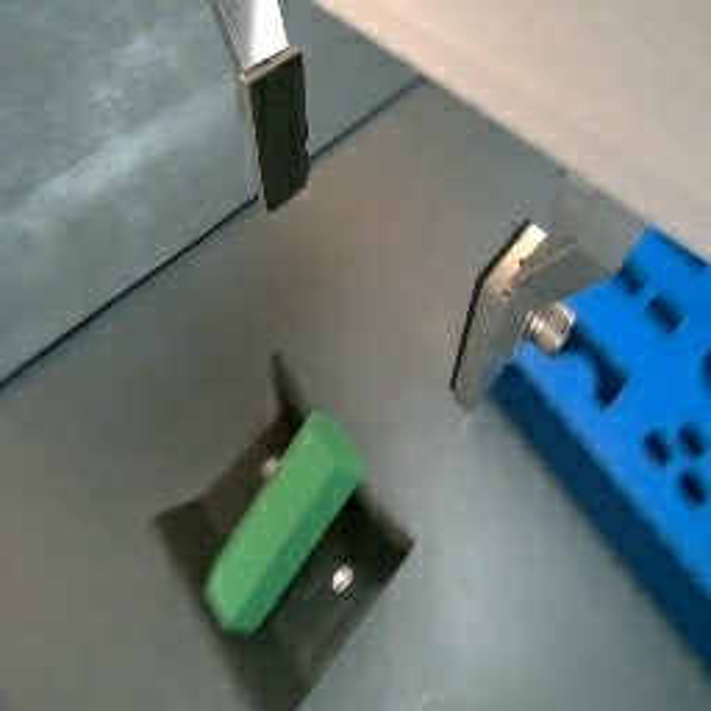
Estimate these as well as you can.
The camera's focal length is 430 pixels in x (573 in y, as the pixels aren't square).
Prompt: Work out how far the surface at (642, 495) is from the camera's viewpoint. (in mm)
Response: approximately 275 mm

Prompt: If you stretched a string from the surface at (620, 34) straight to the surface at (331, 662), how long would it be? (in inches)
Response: approximately 11 in

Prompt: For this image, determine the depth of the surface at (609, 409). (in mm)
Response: approximately 297 mm

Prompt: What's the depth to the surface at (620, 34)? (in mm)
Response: approximately 63 mm

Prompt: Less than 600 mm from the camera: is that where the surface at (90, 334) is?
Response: yes

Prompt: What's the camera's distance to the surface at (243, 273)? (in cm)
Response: approximately 38 cm

